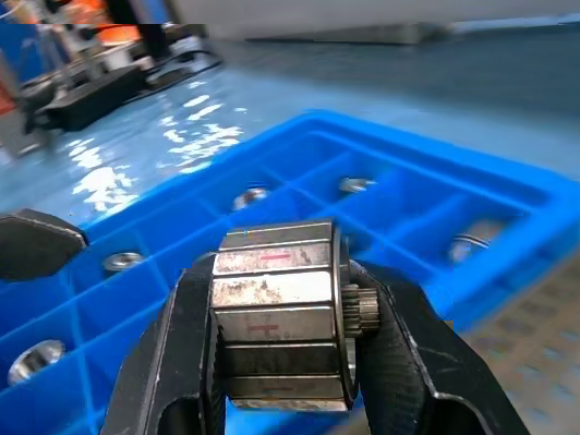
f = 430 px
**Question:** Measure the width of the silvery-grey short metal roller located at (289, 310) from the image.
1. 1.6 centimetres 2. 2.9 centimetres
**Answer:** 2

